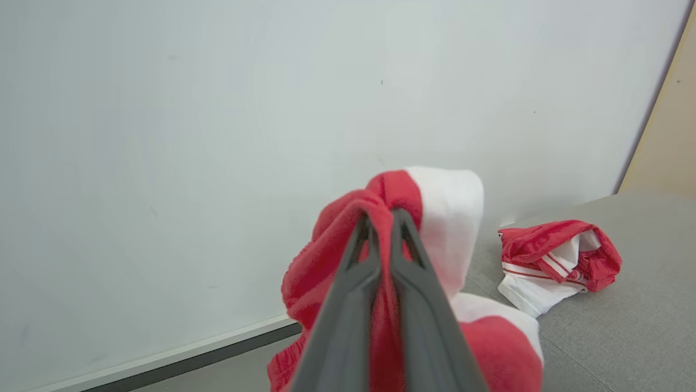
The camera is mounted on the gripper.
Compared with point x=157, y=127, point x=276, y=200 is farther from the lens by 140 mm.
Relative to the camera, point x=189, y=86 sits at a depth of 503 mm.
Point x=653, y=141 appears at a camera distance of 1217 mm.
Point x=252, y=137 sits 576 mm from the camera.
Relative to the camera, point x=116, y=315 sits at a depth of 579 mm.
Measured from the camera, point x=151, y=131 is 502 mm away.
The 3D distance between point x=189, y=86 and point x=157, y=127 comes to 77 mm.
